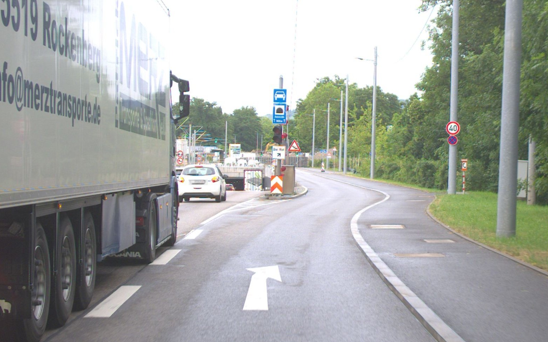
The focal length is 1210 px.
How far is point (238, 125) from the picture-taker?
52.3 metres

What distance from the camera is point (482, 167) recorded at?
57813 mm

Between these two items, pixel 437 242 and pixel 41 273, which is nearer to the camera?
pixel 41 273

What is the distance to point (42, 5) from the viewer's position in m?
8.94

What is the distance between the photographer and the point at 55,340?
33.2 ft

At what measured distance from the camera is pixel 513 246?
1936 cm

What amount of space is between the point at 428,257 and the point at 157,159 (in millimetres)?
4513

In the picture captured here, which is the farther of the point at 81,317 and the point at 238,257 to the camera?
the point at 238,257

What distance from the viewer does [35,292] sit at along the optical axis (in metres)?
9.22

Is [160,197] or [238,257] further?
[238,257]

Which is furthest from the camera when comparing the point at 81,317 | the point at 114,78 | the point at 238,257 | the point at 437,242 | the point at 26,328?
the point at 437,242

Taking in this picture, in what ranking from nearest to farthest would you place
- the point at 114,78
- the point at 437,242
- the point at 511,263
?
1. the point at 114,78
2. the point at 511,263
3. the point at 437,242

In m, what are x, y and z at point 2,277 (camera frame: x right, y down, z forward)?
(-1.88, 0.73, 8.34)

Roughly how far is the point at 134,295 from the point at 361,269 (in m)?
4.44

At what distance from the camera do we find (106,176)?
12.1 m

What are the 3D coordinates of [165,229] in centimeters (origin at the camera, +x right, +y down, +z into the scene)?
(-162, 87, 1809)

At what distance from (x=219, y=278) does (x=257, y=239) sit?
789 cm

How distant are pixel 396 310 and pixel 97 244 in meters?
3.10

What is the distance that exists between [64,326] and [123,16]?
3978 mm

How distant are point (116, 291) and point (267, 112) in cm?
3856

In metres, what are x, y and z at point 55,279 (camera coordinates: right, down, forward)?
(-1.84, 0.90, 10.14)

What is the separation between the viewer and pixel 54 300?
991 cm

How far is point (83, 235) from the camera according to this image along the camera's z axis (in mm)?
11416
